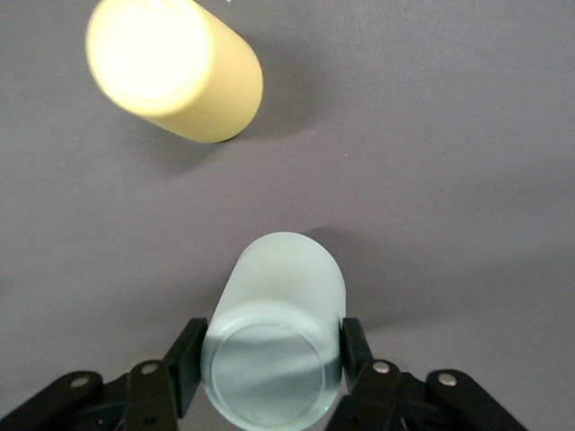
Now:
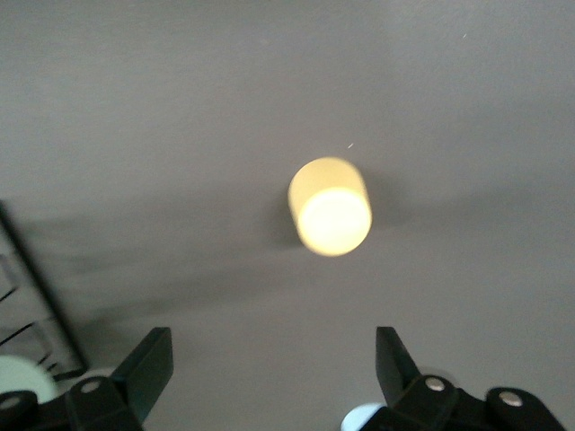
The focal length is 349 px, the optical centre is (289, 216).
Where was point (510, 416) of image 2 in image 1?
on the gripper
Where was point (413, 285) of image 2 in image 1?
[368, 228]
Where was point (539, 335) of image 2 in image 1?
out of view
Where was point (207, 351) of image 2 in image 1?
[69, 362]
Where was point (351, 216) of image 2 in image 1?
[166, 26]
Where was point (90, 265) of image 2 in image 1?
out of view
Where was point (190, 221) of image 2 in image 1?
[16, 148]
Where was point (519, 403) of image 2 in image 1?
on the gripper
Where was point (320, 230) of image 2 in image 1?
[116, 61]
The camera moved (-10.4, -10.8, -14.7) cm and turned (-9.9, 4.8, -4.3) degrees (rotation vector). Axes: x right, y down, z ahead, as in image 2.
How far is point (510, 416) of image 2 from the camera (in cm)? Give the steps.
In image 1: it moves with the camera, so can't triangulate
Depth ≈ 8.8 cm
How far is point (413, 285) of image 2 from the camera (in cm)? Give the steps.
In image 1: (368, 228)
Lens distortion: small
Without the rotation = (368, 228) rotated by (9.9, -4.8, 4.3) degrees = (339, 172)
Parallax in y = 172 - 285 = -113 px
Pixels from centre = 172 - 216 = -44 px
Depth = (focal length * move down - pixels from centre * move ahead) / parallax = (349 * (-10.8) - (-44) * (-14.7)) / (-113) = (-3769.2 - 646.8) / (-113) = -4416 / (-113) = 39.1 cm
